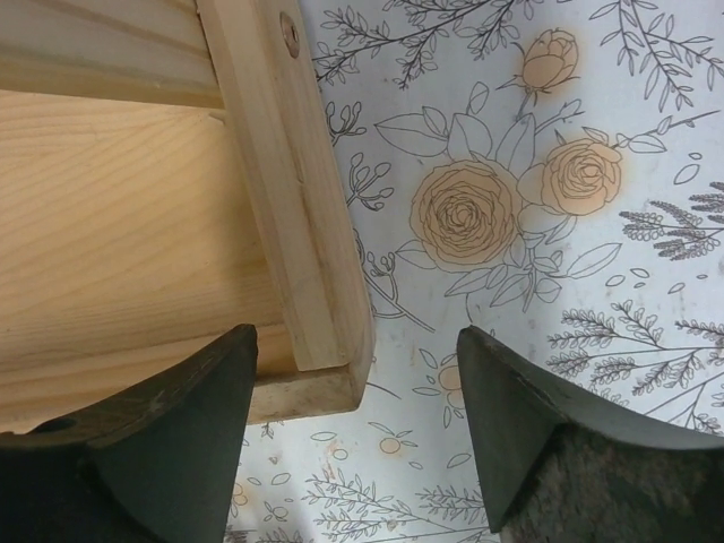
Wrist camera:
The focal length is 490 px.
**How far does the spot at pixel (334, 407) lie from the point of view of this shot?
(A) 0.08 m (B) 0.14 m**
(B)

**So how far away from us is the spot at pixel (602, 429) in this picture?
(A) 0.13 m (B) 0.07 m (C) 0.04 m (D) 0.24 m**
(B)

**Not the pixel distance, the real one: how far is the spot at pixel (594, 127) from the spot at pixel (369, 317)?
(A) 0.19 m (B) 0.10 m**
(B)

